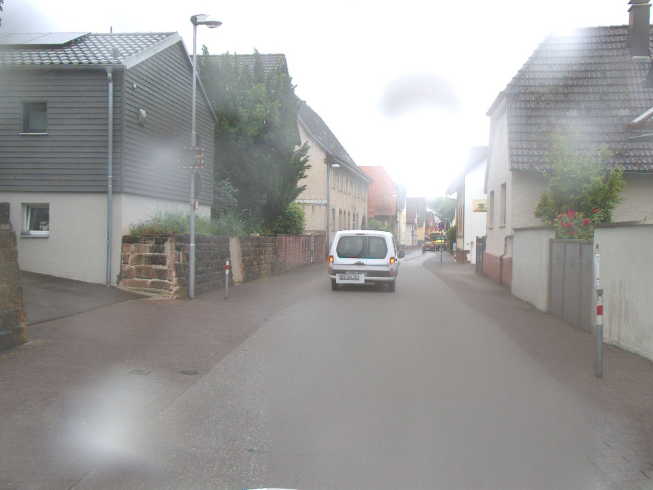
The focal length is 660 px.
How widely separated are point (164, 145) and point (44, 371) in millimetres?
11512

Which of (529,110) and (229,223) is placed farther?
(229,223)

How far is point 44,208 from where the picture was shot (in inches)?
637

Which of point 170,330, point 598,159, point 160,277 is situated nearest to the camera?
point 170,330

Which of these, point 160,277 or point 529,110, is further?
point 529,110

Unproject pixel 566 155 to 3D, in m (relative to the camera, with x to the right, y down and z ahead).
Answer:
(6.47, -2.29, 17.55)

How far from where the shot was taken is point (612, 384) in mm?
6967

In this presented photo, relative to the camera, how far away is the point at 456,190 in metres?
48.1

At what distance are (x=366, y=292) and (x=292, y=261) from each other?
1441cm

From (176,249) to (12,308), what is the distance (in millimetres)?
6857

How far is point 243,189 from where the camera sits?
24.5 m

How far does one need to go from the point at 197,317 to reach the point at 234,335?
214cm

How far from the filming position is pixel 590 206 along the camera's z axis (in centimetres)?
1702

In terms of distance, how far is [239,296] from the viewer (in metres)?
16.6

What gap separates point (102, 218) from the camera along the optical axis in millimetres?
15821

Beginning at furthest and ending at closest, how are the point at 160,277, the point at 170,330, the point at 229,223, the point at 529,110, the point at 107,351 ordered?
the point at 229,223 → the point at 529,110 → the point at 160,277 → the point at 170,330 → the point at 107,351

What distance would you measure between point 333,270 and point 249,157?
9456 millimetres

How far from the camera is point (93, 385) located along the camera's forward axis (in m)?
6.68

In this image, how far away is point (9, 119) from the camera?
52.4 ft

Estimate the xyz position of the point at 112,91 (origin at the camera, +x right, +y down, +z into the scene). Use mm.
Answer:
(-4991, -3409, 15520)

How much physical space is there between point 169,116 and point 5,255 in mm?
10369

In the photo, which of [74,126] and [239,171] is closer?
[74,126]

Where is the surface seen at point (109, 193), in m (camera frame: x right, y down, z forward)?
(-5.10, -1.15, 15.67)
